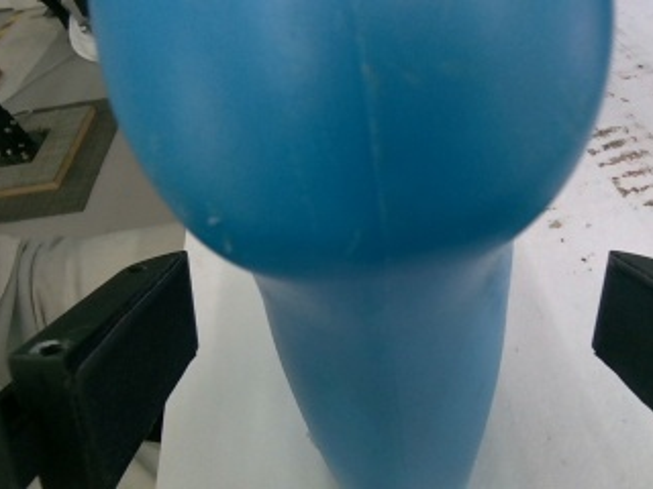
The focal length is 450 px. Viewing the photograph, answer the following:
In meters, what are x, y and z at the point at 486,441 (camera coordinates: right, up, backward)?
(0.057, -0.070, -0.153)

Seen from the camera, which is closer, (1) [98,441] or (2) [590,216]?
(1) [98,441]

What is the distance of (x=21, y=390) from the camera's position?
61 millimetres

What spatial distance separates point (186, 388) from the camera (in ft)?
0.61

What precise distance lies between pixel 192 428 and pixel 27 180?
143.3 centimetres

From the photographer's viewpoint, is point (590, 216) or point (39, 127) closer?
point (590, 216)

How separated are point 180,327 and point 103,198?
1.33 metres

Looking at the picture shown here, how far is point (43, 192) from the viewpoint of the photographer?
4.362ft

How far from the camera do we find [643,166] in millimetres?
221

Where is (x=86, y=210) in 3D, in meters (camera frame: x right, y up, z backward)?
(-0.652, 0.092, -1.250)

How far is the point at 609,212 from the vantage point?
0.21 metres

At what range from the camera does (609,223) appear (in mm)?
203

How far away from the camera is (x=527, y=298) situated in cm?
18.5

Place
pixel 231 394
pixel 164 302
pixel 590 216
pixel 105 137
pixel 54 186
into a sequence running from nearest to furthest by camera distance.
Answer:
pixel 164 302 < pixel 231 394 < pixel 590 216 < pixel 54 186 < pixel 105 137

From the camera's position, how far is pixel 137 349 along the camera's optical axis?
0.07 m

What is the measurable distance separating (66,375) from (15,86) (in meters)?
2.15

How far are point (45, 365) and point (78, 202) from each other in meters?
1.39
